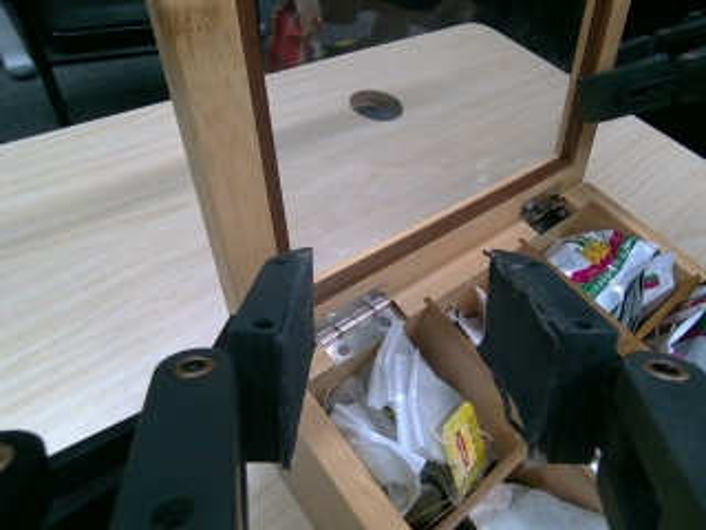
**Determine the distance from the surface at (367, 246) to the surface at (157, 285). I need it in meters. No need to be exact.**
0.15 m

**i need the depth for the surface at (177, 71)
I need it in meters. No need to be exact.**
0.12 m

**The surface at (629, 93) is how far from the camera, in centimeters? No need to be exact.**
22 cm

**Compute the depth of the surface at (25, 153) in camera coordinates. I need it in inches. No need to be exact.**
13 in

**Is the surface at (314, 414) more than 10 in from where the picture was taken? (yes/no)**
no

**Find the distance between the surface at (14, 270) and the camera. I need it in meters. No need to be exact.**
0.28 m

